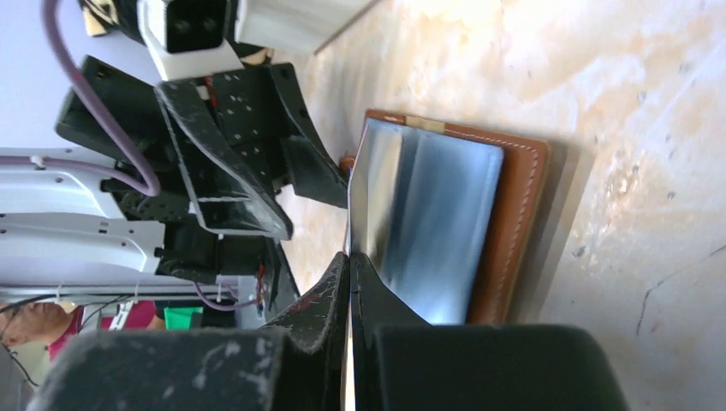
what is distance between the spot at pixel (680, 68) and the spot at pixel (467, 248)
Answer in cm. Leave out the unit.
7.7
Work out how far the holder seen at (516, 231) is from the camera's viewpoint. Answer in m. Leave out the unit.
0.119
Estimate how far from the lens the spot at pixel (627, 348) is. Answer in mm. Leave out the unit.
93
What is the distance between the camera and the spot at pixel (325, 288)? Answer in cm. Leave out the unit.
10.2
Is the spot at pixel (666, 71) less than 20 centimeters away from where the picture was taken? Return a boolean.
True
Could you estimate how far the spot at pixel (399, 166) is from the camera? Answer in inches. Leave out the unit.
7.3
